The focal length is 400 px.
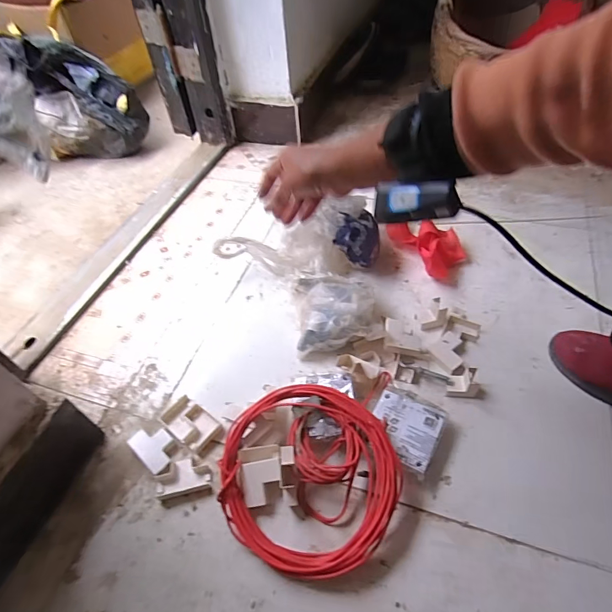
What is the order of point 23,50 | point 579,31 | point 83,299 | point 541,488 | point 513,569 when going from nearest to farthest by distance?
point 579,31
point 513,569
point 541,488
point 83,299
point 23,50

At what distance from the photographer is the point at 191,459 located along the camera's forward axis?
523mm

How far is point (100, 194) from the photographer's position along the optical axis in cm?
111.8

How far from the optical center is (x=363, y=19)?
119.0cm

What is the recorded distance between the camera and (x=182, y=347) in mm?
641

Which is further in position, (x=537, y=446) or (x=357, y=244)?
(x=357, y=244)

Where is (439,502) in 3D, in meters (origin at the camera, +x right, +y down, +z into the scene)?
(0.158, 0.233, 0.472)

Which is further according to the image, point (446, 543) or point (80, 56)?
point (80, 56)

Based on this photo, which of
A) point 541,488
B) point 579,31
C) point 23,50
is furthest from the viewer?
point 23,50

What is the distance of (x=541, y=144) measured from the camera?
271 millimetres

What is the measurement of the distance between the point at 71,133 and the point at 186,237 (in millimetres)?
678

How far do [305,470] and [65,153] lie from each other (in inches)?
47.85

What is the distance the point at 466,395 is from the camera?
1.827ft

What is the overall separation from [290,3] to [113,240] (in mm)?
693

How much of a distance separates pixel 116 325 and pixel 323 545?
474 millimetres

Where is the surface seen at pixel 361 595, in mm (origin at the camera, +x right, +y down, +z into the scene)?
(59, 309, 419)

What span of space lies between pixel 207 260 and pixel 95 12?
1.071 metres

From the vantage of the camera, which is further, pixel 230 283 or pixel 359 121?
pixel 359 121

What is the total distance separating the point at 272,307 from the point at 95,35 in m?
1.266

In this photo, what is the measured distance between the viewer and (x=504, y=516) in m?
0.457

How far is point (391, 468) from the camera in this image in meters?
0.459

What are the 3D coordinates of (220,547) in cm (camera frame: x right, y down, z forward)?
(-9.9, 28.0, 45.6)

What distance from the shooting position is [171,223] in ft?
2.762
